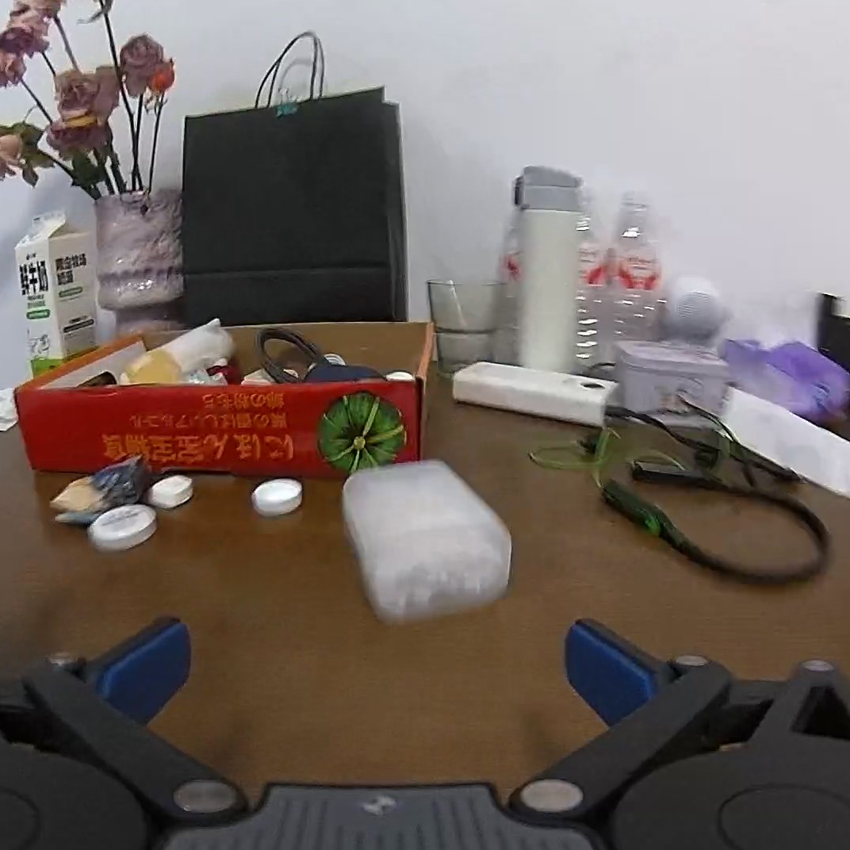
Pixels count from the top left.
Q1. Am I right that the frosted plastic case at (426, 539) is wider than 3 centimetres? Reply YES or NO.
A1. YES

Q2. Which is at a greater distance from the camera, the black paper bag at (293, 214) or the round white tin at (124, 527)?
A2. The black paper bag is deeper.

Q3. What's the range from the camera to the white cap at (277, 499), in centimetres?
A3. About 36.3 centimetres from the camera.

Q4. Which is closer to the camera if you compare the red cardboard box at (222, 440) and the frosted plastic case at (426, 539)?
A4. The closer one is the frosted plastic case.

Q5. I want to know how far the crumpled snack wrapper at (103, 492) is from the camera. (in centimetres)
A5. It's 35.8 centimetres away.

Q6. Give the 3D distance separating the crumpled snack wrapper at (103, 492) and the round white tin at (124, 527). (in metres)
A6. About 0.044 metres, straight-line.

